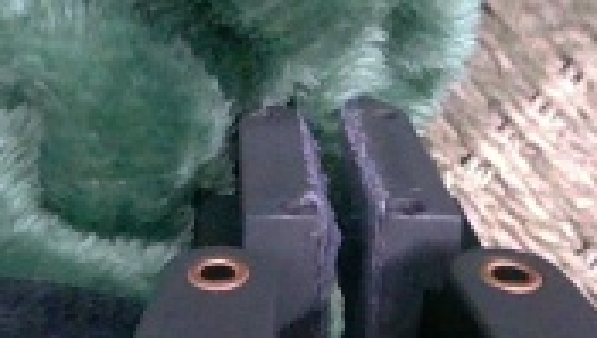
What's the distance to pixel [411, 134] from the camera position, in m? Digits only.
0.094
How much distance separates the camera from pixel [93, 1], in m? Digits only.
0.107
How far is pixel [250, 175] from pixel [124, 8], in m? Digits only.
0.039
